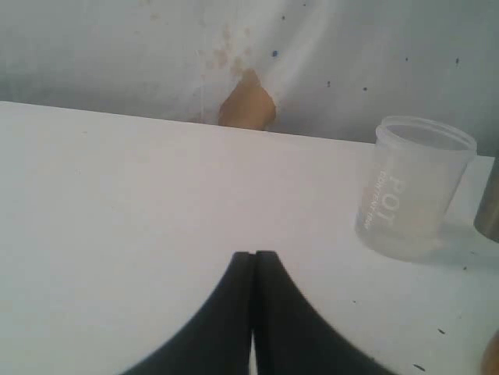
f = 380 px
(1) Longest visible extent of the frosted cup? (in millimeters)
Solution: 167
